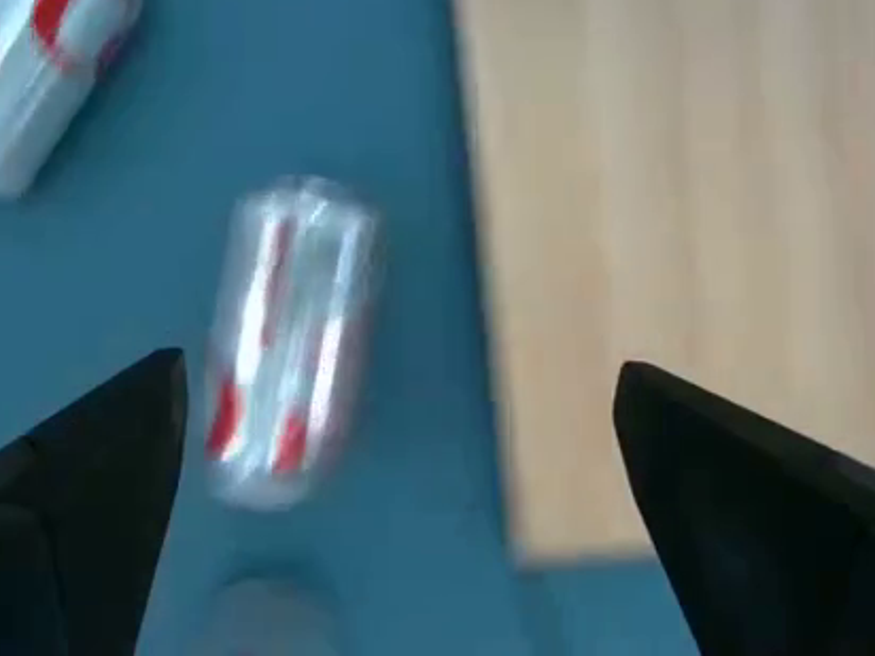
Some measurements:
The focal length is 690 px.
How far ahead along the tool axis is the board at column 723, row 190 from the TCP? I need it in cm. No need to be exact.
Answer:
16
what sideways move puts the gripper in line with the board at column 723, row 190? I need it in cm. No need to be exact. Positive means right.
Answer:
13
